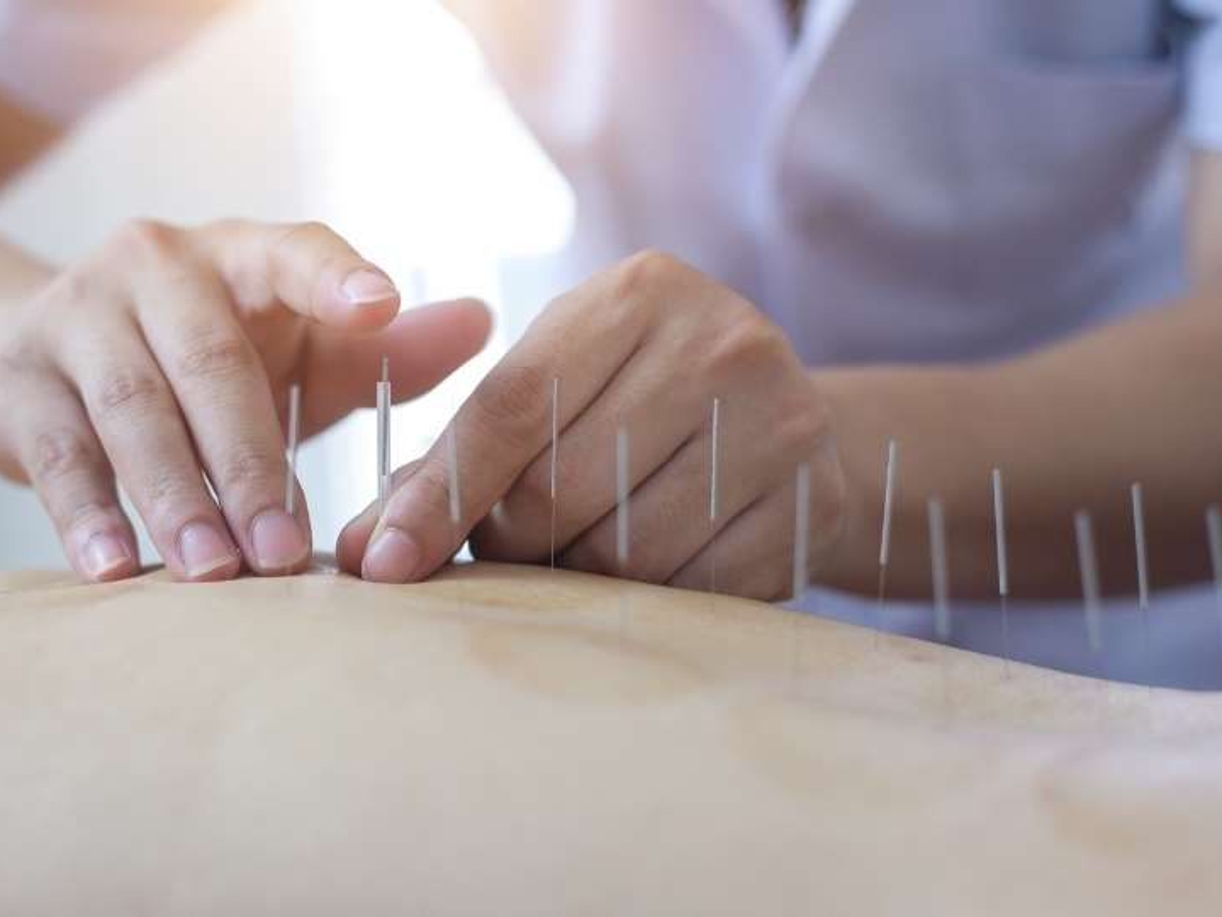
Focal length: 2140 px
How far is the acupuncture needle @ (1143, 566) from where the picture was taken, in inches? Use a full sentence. The range from the camera to the acupuncture needle @ (1143, 566) is 20.1 inches.
